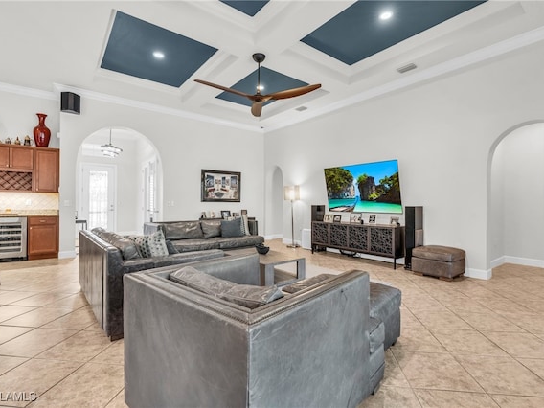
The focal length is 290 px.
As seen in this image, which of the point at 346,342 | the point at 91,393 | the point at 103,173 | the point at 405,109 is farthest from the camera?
the point at 103,173

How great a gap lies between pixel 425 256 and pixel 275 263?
260 centimetres

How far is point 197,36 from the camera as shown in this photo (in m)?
4.03

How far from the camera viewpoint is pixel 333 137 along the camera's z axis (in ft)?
22.2

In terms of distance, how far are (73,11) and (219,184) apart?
486 centimetres

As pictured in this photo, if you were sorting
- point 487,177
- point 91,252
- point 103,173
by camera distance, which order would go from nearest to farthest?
point 91,252
point 487,177
point 103,173

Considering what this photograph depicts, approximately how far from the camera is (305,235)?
7.43 metres

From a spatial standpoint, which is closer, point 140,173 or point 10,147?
point 10,147

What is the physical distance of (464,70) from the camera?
4.59m

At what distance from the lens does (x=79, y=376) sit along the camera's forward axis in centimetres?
203

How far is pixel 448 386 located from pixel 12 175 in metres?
7.71

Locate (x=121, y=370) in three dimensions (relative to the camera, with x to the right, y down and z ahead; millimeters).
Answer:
(-1085, 1196, 2109)

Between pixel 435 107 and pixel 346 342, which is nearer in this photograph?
pixel 346 342

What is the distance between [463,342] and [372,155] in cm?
414

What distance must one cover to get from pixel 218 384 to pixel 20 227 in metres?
6.53

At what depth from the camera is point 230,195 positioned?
8.23 metres

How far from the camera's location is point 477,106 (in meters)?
4.49

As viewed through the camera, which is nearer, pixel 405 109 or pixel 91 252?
pixel 91 252

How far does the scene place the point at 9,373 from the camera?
81.8 inches

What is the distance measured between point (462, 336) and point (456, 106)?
3761 mm

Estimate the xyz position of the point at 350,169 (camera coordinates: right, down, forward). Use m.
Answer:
(1.70, -0.76, 6.28)

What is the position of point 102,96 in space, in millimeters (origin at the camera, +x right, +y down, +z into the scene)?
(-3597, -2296, 6245)

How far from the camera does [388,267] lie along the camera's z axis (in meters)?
5.24
